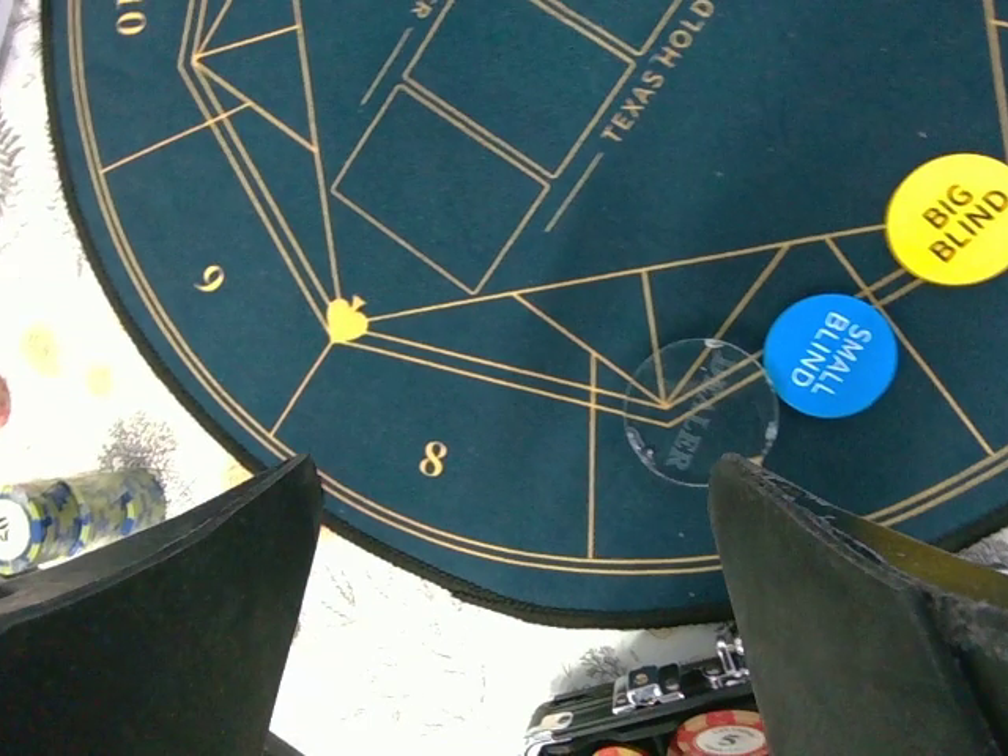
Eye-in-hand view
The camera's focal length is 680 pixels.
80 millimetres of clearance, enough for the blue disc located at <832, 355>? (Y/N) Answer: Y.
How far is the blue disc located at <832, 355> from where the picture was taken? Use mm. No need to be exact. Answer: 276 millimetres.
